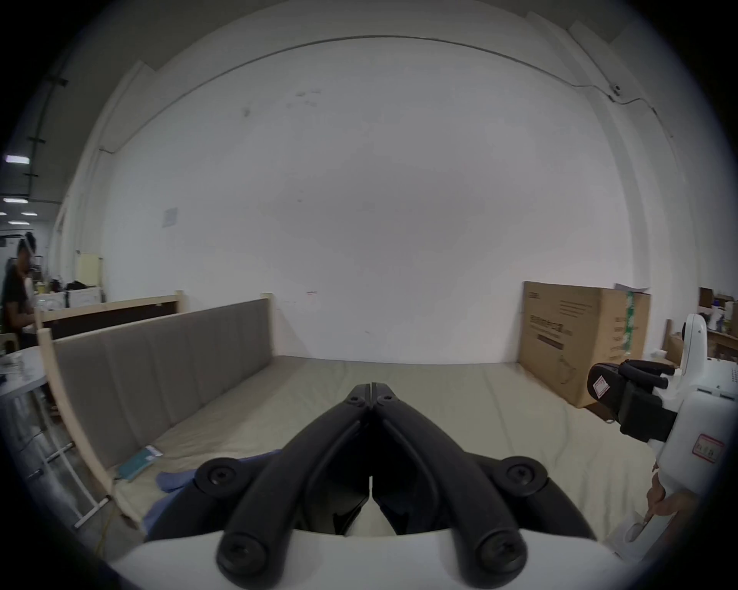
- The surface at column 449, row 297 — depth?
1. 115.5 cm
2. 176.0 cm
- 1.
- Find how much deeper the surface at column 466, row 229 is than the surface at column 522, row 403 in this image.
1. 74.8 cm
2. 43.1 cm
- 2.
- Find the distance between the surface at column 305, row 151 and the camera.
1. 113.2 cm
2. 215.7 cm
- 1.
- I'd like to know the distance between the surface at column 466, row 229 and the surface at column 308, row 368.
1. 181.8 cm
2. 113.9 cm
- 2.
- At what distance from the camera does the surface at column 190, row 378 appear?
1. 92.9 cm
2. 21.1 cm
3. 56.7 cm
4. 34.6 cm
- 3.
